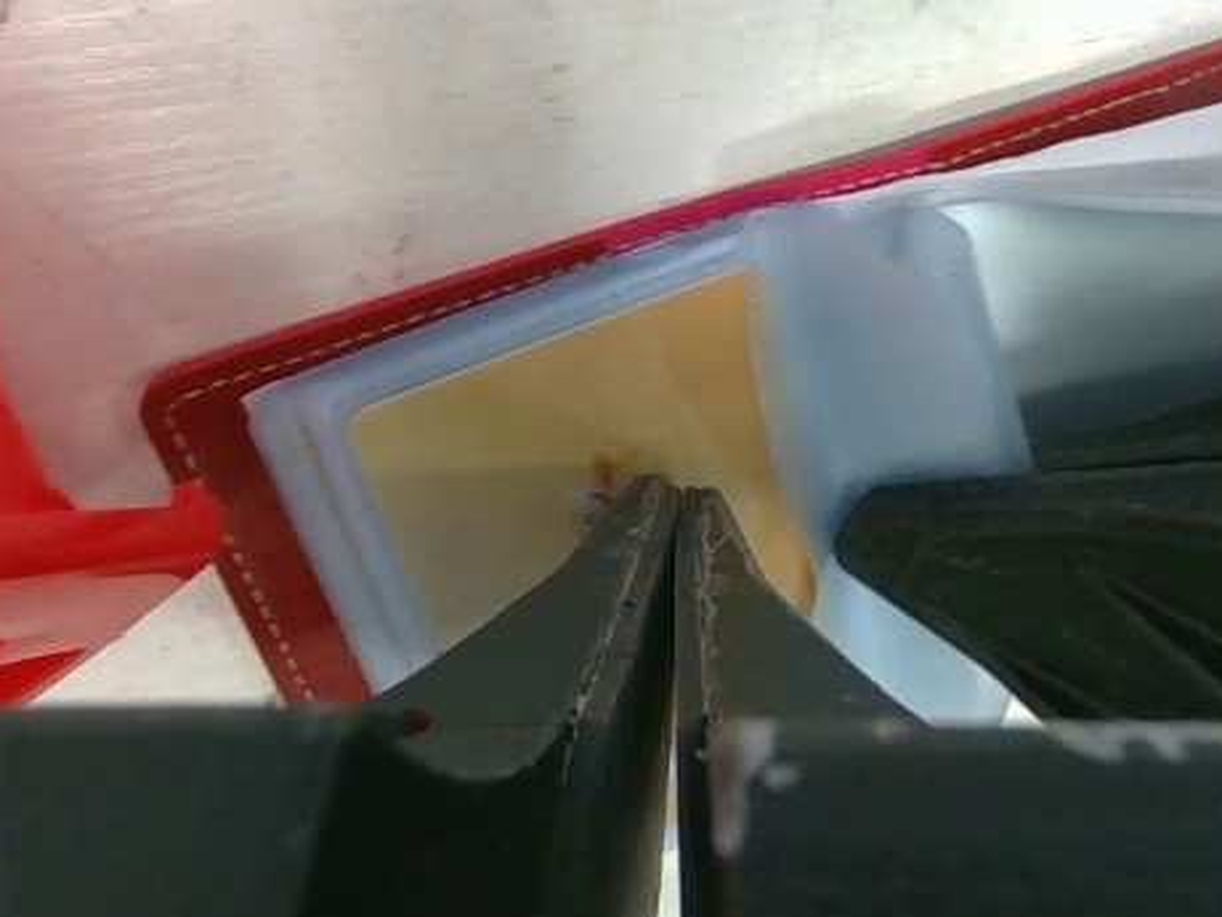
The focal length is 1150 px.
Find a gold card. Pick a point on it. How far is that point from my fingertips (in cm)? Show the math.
Where the fingertips would meet: at (676, 506), depth: about 14.9 cm
Gold card: at (500, 453), depth: about 14.8 cm
Ahead = object depth - fingertip depth = 14.8 - 14.9 = -0.1 cm
Right of the fingertips: about -2.3 cm
Down from the fingertips: about -0.7 cm
Total distance = sqrt(ahead^2 + right^2 + down^2) = sqrt((-0.1)^2 + (-2.3)^2 + (-0.7)^2) = 2.4 cm
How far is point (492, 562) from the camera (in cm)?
15.3
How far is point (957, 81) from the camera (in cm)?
15.2
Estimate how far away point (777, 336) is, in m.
0.154
